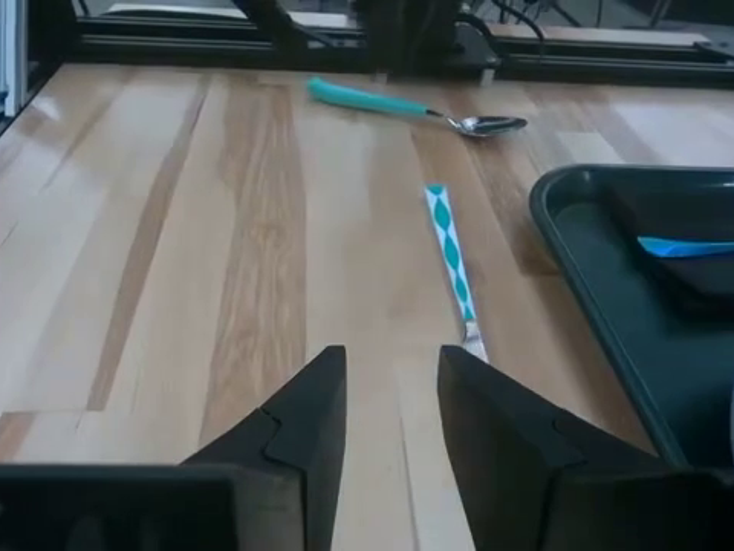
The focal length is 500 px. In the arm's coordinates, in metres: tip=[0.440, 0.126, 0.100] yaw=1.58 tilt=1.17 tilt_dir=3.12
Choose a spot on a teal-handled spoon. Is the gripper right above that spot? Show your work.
Teal-handled spoon: at (477, 127)
Spot straight below the gripper: (349, 541)
Error right in the image ≈ 0.105 m
Error up in the image ≈ 0.317 m
Image right, in the arm's axes = (cos(yaw), sin(yaw)) = (cos(1.58), sin(1.58)) = (-0.009, 1.000)
Image up, in the arm's axes = (-sin(yaw), cos(yaw)) = (-1.000, -0.009)
Move = error right × image right + error up × image up = 0.105 × (-0.009, 1.000) + 0.317 × (-1.000, -0.009) = (-0.318, 0.102) m
New position = tip + move = (0.440, 0.126) + (-0.318, 0.102) = (0.122, 0.228) m
Length of the move = √((-0.318)² + 0.102²) = 0.334 m
Lined up (within 0.02 m)? 0.334 ≥ 0.02, so no
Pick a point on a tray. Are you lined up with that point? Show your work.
Tray: at (675, 352)
Spot straight below the gripper: (349, 541)
Error right in the image ≈ 0.172 m
Error up in the image ≈ 0.096 m
Image right, in the arm's axes = (cos(yaw), sin(yaw)) = (cos(1.58), sin(1.58)) = (-0.009, 1.000)
Image up, in the arm's axes = (-sin(yaw), cos(yaw)) = (-1.000, -0.009)
Move = error right × image right + error up × image up = 0.172 × (-0.009, 1.000) + 0.096 × (-1.000, -0.009) = (-0.098, 0.171) m
New position = tip + move = (0.440, 0.126) + (-0.098, 0.171) = (0.342, 0.297) m
Length of the move = √((-0.098)² + 0.171²) = 0.197 m
Lined up (within 0.02 m)? 0.197 ≥ 0.02, so no
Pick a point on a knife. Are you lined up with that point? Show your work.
Knife: at (438, 196)
Spot straight below the gripper: (349, 541)
Error right in the image ≈ 0.058 m
Error up in the image ≈ 0.212 m
Image right, in the arm's axes = (cos(yaw), sin(yaw)) = (cos(1.58), sin(1.58)) = (-0.009, 1.000)
Image up, in the arm's axes = (-sin(yaw), cos(yaw)) = (-1.000, -0.009)
Move = error right × image right + error up × image up = 0.058 × (-0.009, 1.000) + 0.212 × (-1.000, -0.009) = (-0.213, 0.056) m
New position = tip + move = (0.440, 0.126) + (-0.213, 0.056) = (0.227, 0.182) m
Length of the move = √((-0.213)² + 0.056²) = 0.220 m
Lined up (within 0.02 m)? 0.220 ≥ 0.02, so no
